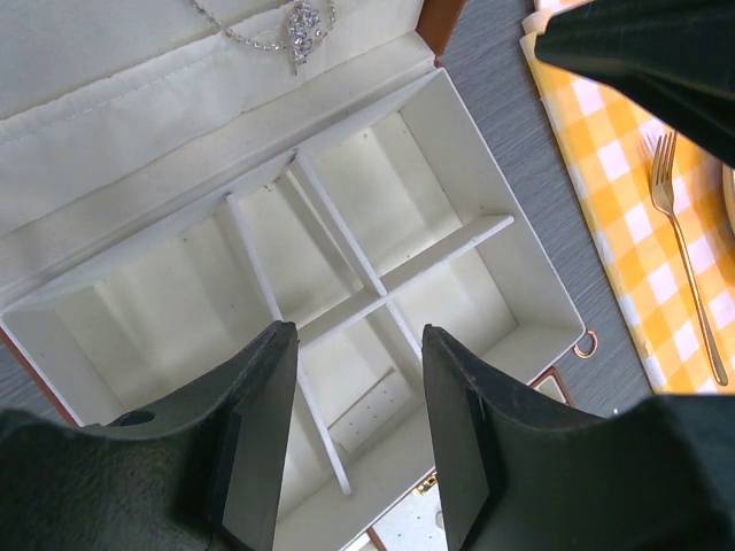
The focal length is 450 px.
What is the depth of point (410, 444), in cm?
24.6
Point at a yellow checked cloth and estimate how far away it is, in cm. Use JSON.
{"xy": [601, 129], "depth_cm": 33.2}
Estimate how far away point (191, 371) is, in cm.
23.6
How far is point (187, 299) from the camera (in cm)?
23.6
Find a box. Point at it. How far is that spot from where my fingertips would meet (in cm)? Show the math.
Where the fingertips would meet: at (358, 333), depth ≈ 14.9 cm
Box: at (353, 212), depth ≈ 26.9 cm
Ahead = object depth - fingertip depth = 26.9 - 14.9 = 12.0 cm
Right of the fingertips ≈ -0.6 cm
Down from the fingertips ≈ -5.7 cm
Straight-line distance = √(ahead² + right² + down²) = √(12.0² + (-0.6)² + (-5.7)²) = 13.3 cm
